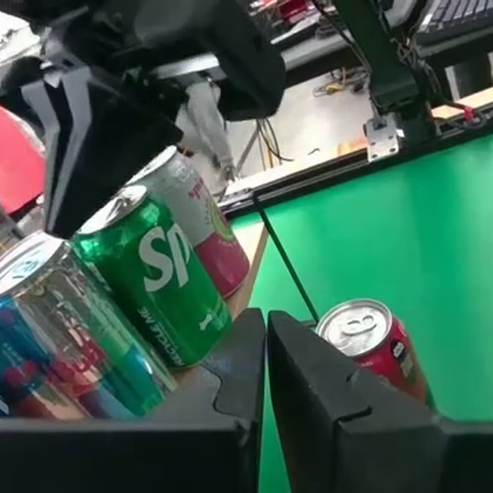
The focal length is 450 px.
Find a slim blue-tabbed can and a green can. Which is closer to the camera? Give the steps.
Slim blue-tabbed can: at (51, 307), depth ≈ 23.1 cm
Green can: at (130, 244), depth ≈ 26.2 cm
Comparison: 23.1 < 26.2
Closer to the camera: slim blue-tabbed can
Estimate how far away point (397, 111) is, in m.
0.70
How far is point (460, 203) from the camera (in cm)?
55.9
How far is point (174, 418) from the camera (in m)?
0.06
